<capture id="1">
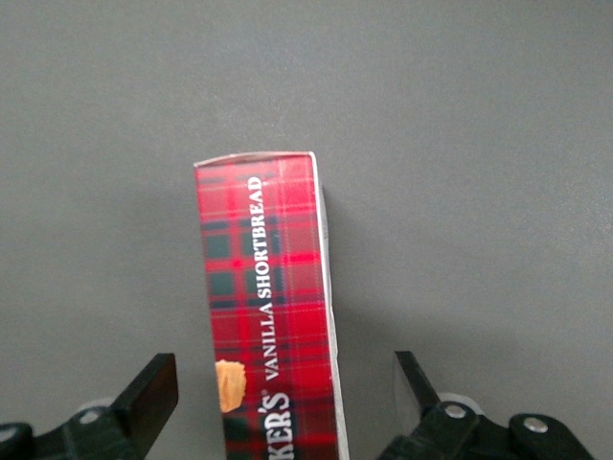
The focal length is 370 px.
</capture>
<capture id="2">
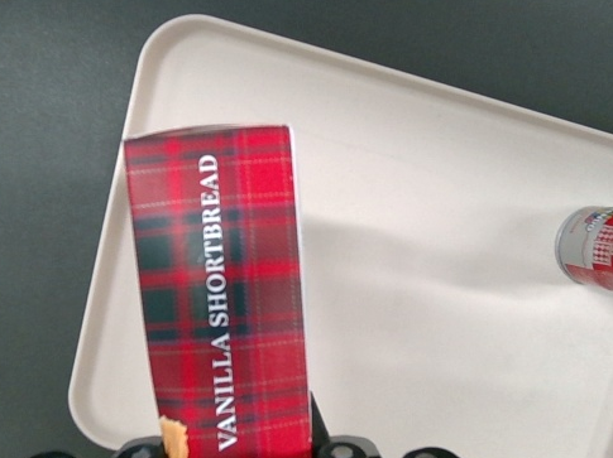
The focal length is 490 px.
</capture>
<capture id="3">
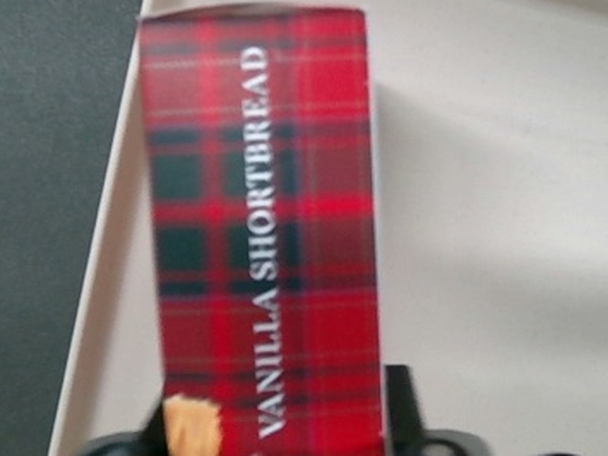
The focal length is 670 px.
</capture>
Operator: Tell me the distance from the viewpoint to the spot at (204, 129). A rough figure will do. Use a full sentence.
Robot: The camera depth at the spot at (204, 129) is 11cm.
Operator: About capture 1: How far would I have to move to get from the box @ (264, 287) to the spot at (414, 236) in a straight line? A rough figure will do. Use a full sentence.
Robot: Taking depth into account, the box @ (264, 287) and the spot at (414, 236) are 13cm apart.
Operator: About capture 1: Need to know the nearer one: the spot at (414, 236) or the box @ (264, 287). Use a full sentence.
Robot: Looking at the spot at (414, 236) and the box @ (264, 287), the camera sits closer to the box @ (264, 287).
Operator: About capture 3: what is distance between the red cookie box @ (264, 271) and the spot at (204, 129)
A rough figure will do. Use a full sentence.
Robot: Taking depth into account, the red cookie box @ (264, 271) and the spot at (204, 129) are 3cm apart.
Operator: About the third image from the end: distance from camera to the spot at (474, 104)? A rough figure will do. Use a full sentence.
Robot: Relative to the camera, the spot at (474, 104) sits at a depth of 22cm.
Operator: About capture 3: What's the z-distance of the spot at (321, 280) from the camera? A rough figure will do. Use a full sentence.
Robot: In camera coordinates, the spot at (321, 280) has a depth of 12cm.
